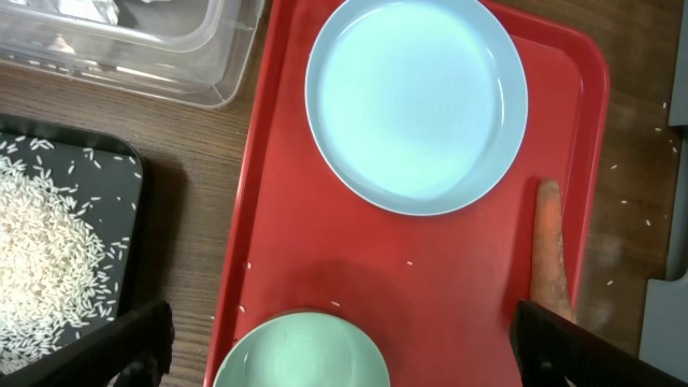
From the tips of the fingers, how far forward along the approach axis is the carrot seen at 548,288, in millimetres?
153mm forward.
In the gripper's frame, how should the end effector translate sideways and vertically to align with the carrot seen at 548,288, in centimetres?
You'd move 16.9cm to the right and 12.4cm down.
